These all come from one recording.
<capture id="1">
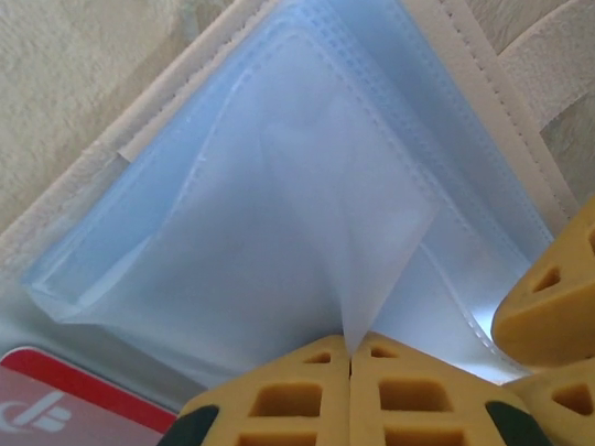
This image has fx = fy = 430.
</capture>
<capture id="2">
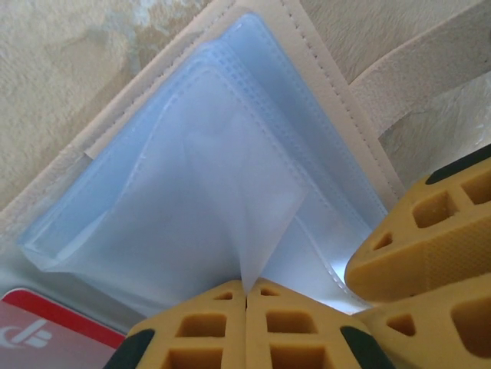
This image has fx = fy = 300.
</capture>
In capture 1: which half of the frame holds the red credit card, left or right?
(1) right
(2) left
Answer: 2
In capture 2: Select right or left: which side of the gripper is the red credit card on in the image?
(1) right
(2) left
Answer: 2
